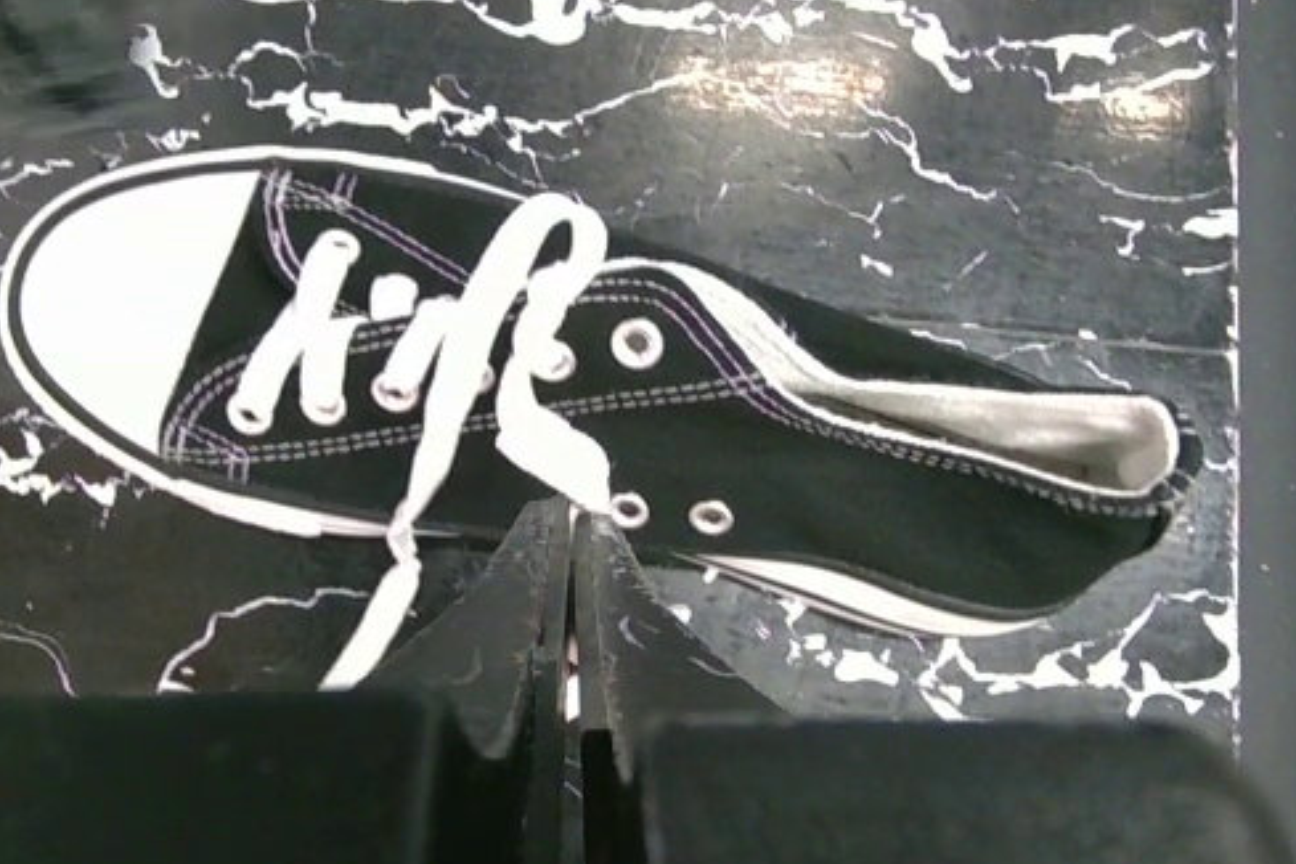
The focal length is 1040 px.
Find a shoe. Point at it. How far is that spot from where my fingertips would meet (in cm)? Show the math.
Where the fingertips would meet: pixel (581, 538), depth ≈ 14.9 cm
Shoe: pixel (282, 329), depth ≈ 21.3 cm
Forward = object depth - fingertip depth = 21.3 - 14.9 = 6.4 cm
Right of the fingertips ≈ -6.3 cm
Down from the fingertips ≈ -3.5 cm
Straight-line distance = √(forward² + right² + down²) = √(6.4² + (-6.3)² + (-3.5)²) = 9.6 cm
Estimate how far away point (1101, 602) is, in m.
0.246
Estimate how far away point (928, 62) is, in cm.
27.0
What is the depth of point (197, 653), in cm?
25.3
